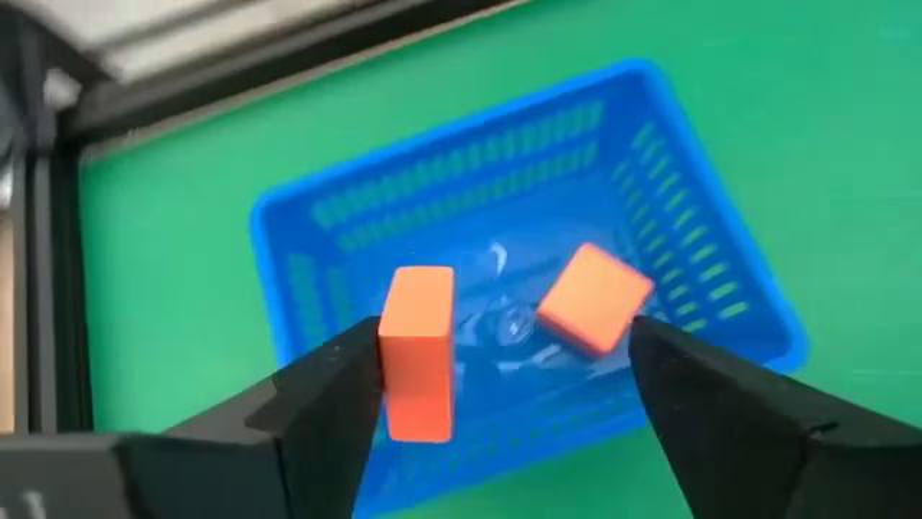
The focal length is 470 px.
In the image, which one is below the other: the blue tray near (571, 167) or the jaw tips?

The jaw tips.

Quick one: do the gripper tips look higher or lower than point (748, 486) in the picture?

Higher.

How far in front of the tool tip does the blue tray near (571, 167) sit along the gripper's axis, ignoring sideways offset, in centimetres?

11.1 centimetres.

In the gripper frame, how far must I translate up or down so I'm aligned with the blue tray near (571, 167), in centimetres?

Up 2.5 centimetres.

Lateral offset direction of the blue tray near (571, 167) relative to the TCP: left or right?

Right.

